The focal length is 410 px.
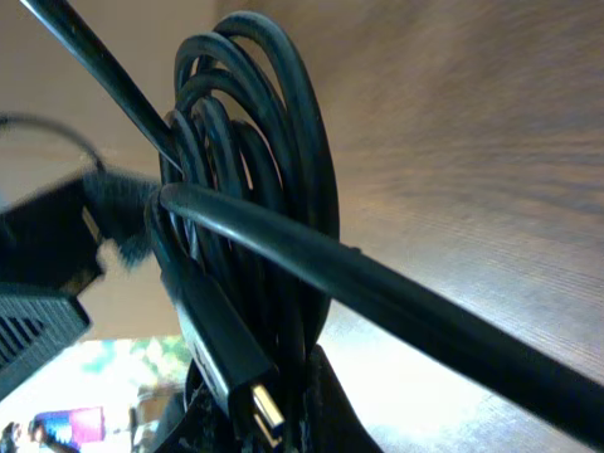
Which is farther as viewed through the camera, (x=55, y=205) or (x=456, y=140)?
(x=456, y=140)

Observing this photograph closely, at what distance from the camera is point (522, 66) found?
0.739ft

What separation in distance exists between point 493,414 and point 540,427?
27mm

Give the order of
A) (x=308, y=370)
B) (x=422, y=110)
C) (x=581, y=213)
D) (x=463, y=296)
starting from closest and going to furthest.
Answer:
1. (x=308, y=370)
2. (x=581, y=213)
3. (x=463, y=296)
4. (x=422, y=110)

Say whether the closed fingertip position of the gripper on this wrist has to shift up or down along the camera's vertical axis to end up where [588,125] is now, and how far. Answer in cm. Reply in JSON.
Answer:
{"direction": "up", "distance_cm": 8.1}

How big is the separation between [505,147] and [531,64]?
44mm

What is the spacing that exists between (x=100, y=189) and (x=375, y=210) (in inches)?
8.23

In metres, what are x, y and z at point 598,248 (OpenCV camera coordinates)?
(0.133, 0.010, 0.192)

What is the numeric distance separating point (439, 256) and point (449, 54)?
13.2cm

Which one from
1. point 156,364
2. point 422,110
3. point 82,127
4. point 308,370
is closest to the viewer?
point 308,370

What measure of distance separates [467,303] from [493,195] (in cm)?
6.7

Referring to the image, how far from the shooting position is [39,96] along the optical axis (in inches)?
29.49

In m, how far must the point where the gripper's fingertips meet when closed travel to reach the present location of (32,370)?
0.10

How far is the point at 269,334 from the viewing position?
91 millimetres

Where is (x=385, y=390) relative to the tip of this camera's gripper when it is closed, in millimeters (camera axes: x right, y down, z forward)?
(71, 94, 229)

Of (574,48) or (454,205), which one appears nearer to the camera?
(574,48)

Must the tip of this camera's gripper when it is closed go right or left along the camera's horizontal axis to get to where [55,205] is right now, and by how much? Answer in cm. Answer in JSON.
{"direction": "left", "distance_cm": 13.1}

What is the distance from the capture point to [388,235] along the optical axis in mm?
325

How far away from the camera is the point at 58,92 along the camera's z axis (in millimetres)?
761

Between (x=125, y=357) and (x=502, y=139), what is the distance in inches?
106.11

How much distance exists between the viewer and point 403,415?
0.30 m

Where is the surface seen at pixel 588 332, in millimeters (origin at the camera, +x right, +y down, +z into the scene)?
(131, 49, 195)

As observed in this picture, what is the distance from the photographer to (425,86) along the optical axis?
291mm

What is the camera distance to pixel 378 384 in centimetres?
33.4

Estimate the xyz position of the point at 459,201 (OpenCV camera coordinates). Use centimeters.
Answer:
(9.8, -1.5, 26.2)

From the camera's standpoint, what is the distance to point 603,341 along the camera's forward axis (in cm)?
18.9

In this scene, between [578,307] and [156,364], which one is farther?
[156,364]
